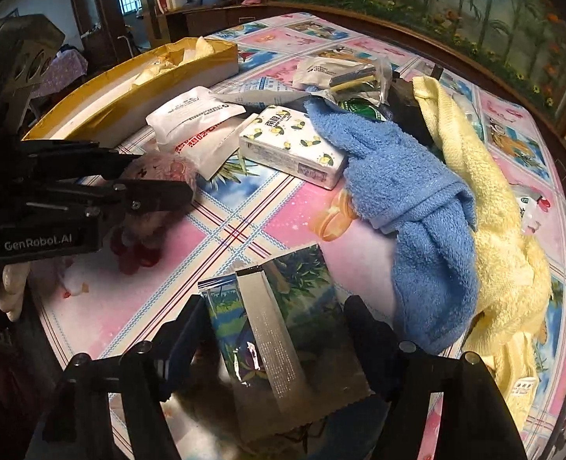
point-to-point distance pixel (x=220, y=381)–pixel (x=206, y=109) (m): 0.19
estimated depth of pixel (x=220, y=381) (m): 0.10
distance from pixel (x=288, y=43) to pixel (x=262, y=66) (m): 0.14
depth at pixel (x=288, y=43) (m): 0.35
